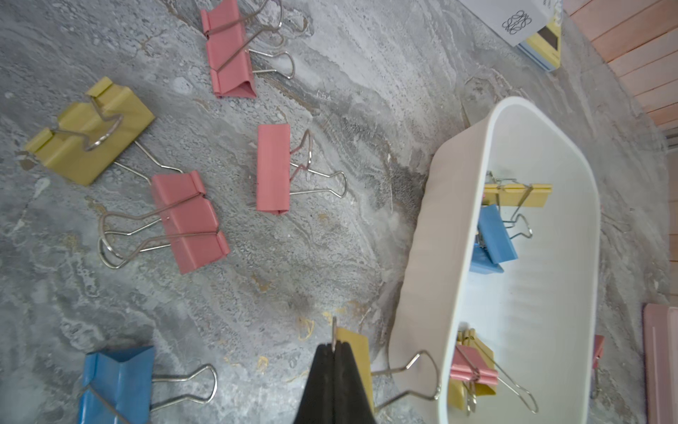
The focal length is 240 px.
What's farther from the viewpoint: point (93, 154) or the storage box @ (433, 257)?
the storage box @ (433, 257)
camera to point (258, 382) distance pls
0.151 m
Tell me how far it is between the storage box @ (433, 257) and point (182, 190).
0.163 m
